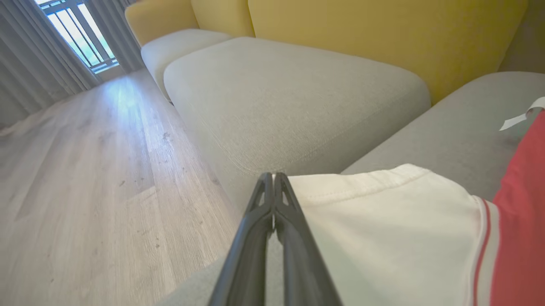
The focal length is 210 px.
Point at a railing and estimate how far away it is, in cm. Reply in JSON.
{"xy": [67, 12], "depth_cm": 221.8}
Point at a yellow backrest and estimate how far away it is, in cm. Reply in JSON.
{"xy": [443, 38], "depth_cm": 48.3}
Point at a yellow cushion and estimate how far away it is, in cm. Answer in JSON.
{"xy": [222, 15], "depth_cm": 146.4}
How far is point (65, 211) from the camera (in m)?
0.935
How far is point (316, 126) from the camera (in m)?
0.432
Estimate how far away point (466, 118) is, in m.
0.335
